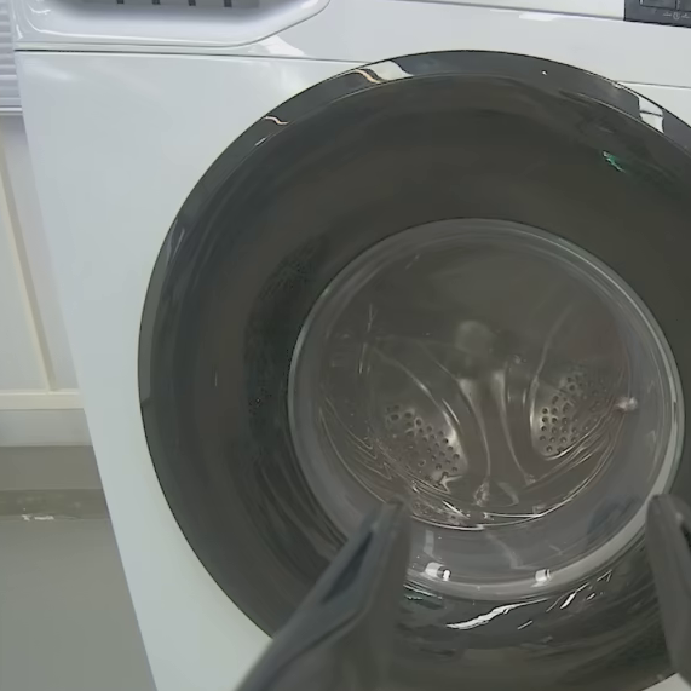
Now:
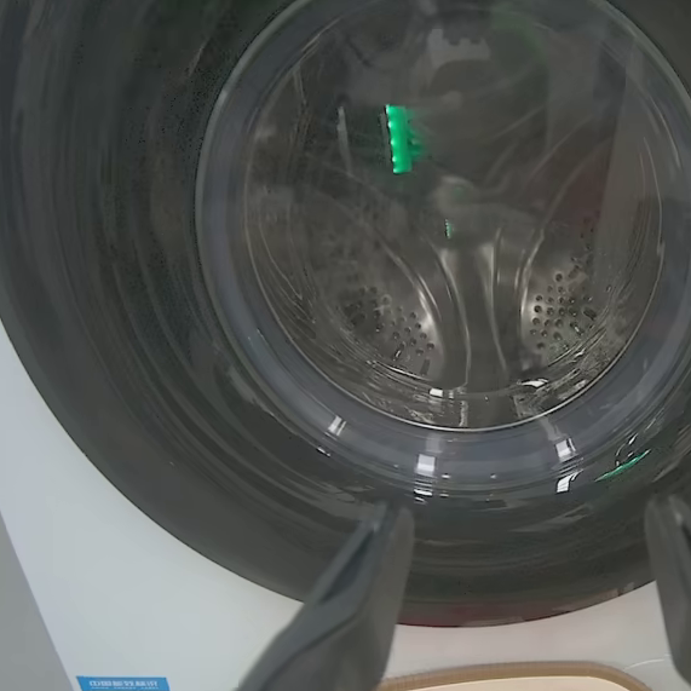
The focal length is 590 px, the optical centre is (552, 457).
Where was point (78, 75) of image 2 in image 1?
[212, 297]
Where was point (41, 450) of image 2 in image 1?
[162, 555]
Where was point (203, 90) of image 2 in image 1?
[293, 297]
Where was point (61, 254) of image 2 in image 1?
[193, 414]
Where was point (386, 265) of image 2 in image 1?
[417, 394]
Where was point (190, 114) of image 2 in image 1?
[283, 313]
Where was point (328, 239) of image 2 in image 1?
[377, 384]
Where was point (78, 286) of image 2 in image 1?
[203, 434]
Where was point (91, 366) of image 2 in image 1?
[209, 490]
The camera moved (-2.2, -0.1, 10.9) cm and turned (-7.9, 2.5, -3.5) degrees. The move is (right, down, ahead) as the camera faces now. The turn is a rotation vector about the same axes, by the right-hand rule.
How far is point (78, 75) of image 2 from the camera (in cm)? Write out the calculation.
In image 1: (212, 297)
Lens distortion: too large to triangulate
Depth ≈ 25.4 cm
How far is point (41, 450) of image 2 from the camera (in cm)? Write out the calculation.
In image 1: (162, 555)
Lens distortion: too large to triangulate
Depth ≈ 36.4 cm
